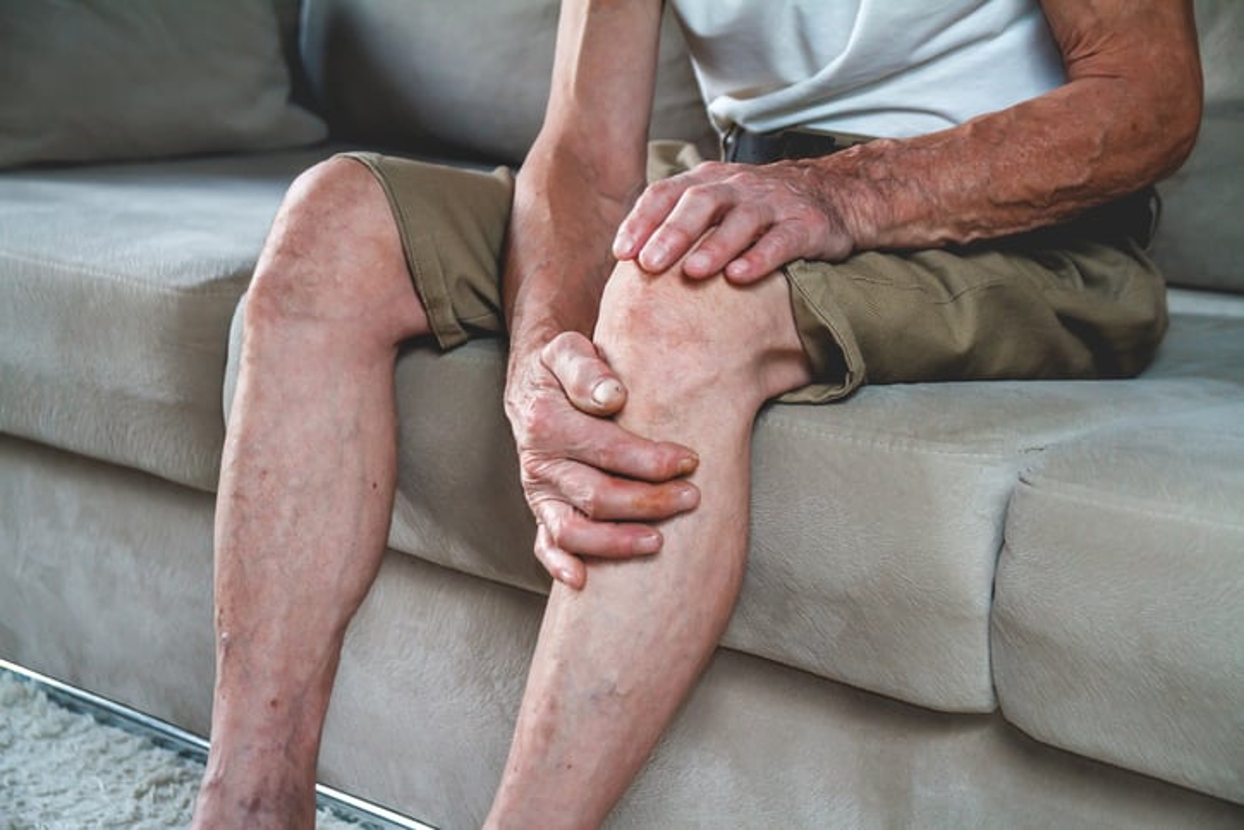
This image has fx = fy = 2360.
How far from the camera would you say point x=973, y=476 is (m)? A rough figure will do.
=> 1.4 m
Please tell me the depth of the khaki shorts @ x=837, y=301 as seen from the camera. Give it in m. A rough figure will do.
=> 1.5 m
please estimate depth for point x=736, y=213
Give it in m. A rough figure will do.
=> 1.5 m
